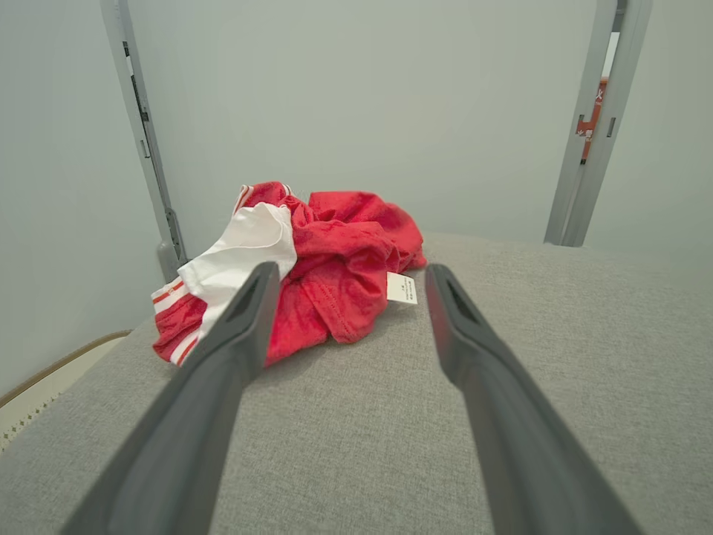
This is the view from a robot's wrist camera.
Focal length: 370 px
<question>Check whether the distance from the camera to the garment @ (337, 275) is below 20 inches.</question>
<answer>yes</answer>
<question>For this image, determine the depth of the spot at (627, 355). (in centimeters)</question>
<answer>30 centimeters</answer>
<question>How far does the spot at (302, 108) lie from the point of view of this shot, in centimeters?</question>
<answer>80 centimeters</answer>
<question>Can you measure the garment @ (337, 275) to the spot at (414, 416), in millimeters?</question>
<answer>128 millimeters</answer>
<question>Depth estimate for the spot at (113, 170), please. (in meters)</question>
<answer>0.64 meters</answer>
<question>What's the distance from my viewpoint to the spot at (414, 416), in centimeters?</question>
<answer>26 centimeters</answer>
